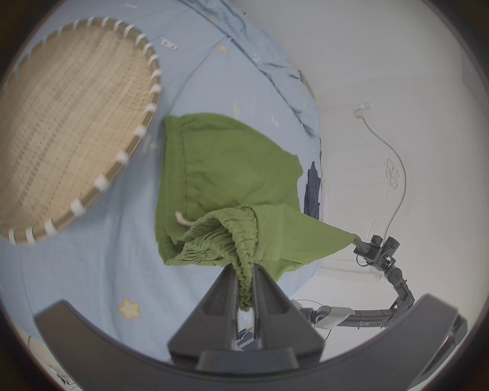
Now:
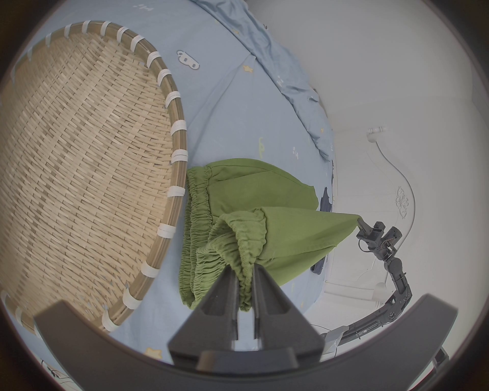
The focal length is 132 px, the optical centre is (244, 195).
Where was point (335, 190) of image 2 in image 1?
[324, 166]
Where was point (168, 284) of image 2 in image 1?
[144, 221]
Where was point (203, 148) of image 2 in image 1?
[179, 105]
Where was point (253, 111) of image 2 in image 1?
[227, 81]
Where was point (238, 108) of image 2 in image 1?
[212, 78]
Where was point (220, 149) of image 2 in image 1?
[194, 108]
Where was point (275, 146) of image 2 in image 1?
[251, 112]
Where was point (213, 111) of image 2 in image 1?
[188, 79]
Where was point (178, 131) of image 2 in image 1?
[155, 77]
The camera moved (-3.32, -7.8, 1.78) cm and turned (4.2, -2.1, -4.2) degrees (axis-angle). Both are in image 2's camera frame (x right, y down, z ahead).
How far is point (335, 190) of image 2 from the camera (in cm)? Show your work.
Same point in image 1: (324, 166)
Lens distortion: too large to triangulate
Depth ≈ 96.8 cm
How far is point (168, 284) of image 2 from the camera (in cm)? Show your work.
Same point in image 1: (144, 221)
Lens distortion: too large to triangulate
Depth ≈ 13.4 cm
